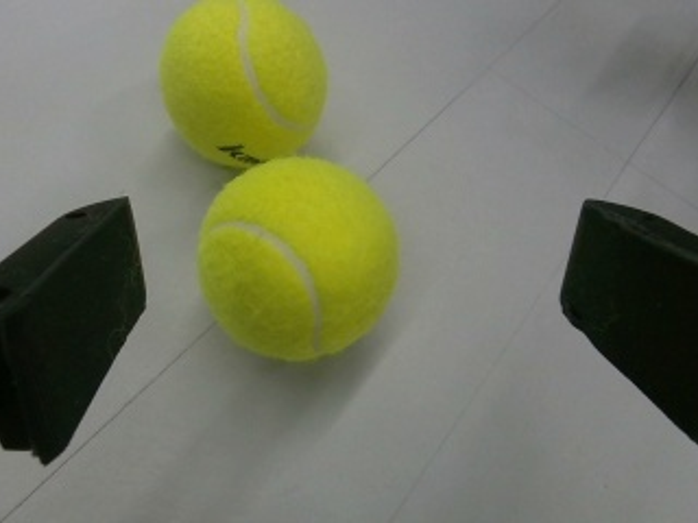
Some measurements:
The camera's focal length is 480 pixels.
1. Depth-wise, which is further back, the point at <57, 149> or the point at <411, 38>?
point at <411, 38>
2. How far off is the point at <570, 55> from whoever took this picture, in m? Number only.
0.299
3. How far away from the viewer does the point at <179, 395> sit, in m? Number only.
0.162
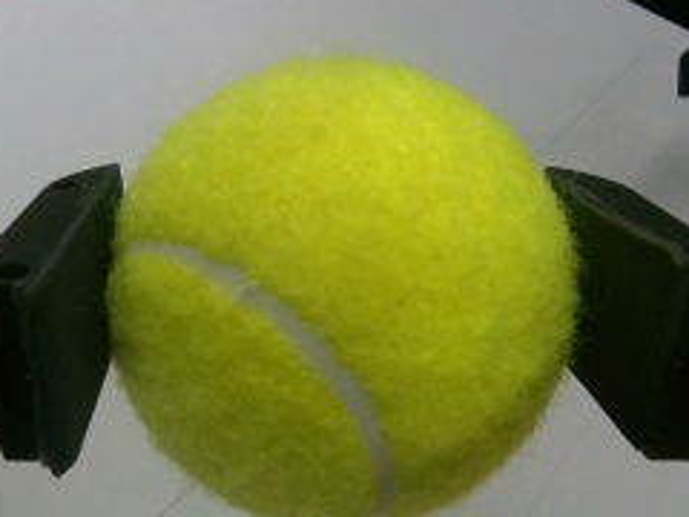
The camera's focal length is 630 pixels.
4. How far off is the point at <678, 236> from whoever took this picture, in m? Number only.
0.089
5. How far away from the viewer does the point at <400, 331> sit, in m? Number only.
0.076
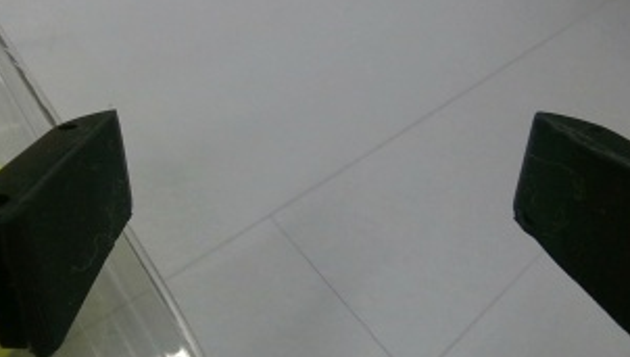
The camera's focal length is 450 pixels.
6. How far off is the point at <522, 84> from whoever took this picture, in m? Number only.
0.296
7. How far away from the viewer does the point at <82, 74> sit, in m? Number only.
0.242
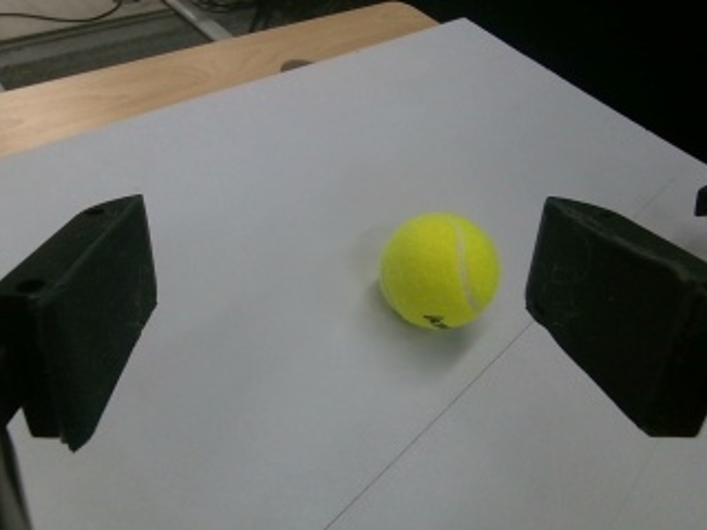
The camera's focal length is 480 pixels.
8. How far off is the point at <427, 246> from whoever took this picture, in m? Number only.
0.255
9. How far away from the viewer does the point at <115, 62> sit, in m? Number only.
1.511
